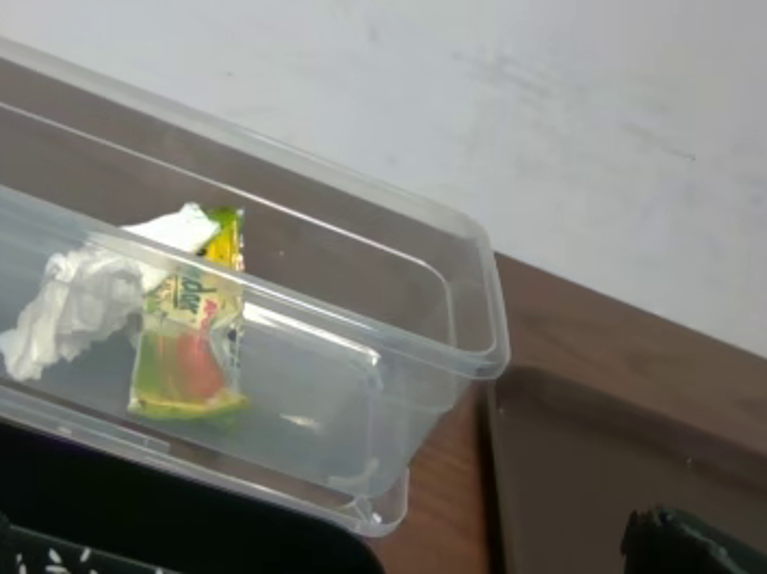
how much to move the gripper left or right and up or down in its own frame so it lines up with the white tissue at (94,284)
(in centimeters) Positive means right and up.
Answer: -8.4, -4.2
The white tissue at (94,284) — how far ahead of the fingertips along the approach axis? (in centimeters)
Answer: 16.8
